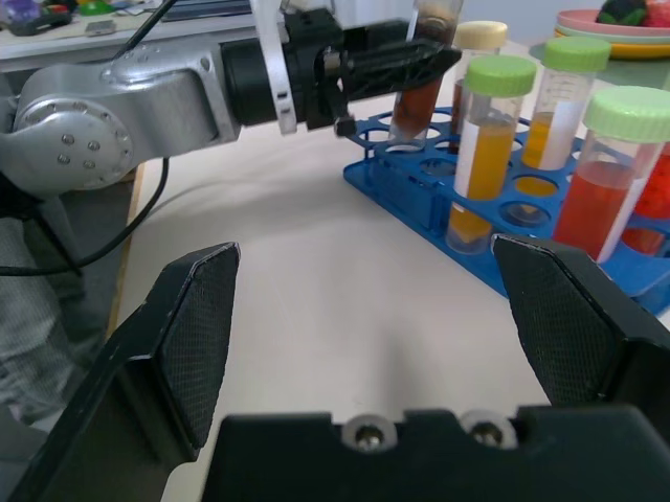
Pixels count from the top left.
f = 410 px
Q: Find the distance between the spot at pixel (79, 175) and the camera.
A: Around 22.7 centimetres.
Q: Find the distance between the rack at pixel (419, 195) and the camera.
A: Around 27.1 centimetres.
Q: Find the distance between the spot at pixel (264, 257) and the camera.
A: Around 27.0 centimetres.
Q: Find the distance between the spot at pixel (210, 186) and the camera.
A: Around 35.1 centimetres.
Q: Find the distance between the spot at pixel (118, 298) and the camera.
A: Around 24.1 centimetres.
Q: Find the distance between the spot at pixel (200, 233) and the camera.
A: Around 29.5 centimetres.
